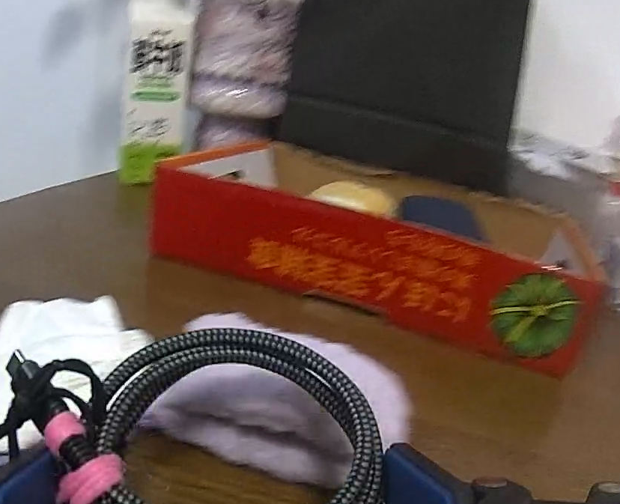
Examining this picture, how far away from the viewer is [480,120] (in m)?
0.550

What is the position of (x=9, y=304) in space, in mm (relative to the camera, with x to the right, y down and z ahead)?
(-184, 29, 307)

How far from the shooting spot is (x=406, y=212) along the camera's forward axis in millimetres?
446

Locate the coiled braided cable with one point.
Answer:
(246,452)

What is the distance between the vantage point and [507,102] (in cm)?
53.3

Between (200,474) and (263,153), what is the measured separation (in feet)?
1.431

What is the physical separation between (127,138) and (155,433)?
471 mm

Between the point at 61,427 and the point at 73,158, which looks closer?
the point at 61,427

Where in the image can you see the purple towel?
[284,400]

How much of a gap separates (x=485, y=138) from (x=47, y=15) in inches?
27.92

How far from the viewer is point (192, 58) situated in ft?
2.027

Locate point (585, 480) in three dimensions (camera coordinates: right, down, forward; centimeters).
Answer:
(14.5, 10.9, 24.3)

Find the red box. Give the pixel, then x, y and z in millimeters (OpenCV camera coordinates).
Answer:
[374, 271], at (42, 12, 369)

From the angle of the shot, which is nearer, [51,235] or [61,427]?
[61,427]

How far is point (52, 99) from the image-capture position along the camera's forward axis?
2.740ft

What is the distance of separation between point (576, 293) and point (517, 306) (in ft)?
0.134

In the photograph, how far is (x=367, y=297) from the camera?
37.6 cm

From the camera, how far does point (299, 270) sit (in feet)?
1.267

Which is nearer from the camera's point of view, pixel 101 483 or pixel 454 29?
pixel 101 483

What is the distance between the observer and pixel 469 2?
1.722 feet
